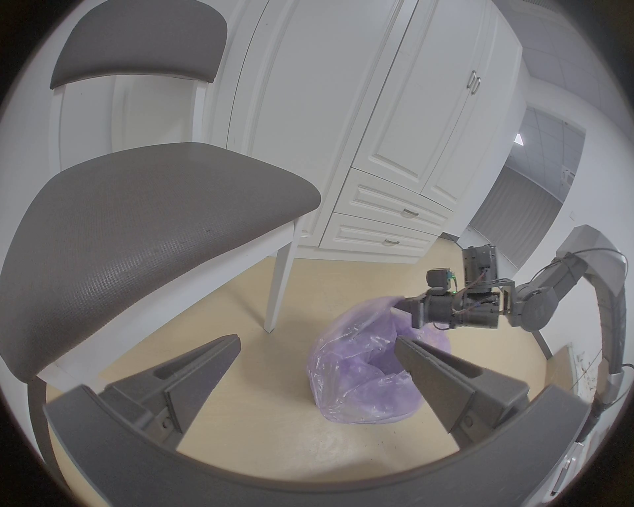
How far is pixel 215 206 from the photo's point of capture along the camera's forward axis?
0.12 metres

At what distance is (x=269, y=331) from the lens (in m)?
0.47

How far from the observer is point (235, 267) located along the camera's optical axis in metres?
0.18

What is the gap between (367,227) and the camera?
0.75m

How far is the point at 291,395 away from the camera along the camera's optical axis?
0.36m

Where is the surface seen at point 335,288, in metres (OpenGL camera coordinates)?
(0.082, -0.147, -0.721)

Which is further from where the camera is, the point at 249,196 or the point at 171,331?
the point at 171,331

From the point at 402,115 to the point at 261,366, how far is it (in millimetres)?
898

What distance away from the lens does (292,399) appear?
35.6cm

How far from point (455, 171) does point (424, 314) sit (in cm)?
82.9

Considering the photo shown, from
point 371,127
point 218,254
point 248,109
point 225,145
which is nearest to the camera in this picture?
point 218,254

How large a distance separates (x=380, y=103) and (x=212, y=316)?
0.85 meters

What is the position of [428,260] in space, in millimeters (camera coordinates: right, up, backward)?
(909, -55, -1245)

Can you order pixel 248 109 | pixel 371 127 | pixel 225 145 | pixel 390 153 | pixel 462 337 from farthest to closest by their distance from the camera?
pixel 462 337, pixel 390 153, pixel 371 127, pixel 225 145, pixel 248 109

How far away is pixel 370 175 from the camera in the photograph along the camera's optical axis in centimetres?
58.0

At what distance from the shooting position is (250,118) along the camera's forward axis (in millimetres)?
372

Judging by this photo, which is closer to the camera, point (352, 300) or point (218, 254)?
point (218, 254)

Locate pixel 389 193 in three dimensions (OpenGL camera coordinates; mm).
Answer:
(300, 250, -655)

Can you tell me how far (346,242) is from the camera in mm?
786

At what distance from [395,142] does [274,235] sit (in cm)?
58.3

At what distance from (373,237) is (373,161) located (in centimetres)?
36.7

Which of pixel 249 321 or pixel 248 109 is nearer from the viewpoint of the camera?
pixel 248 109

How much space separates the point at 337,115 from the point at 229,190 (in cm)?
46.4
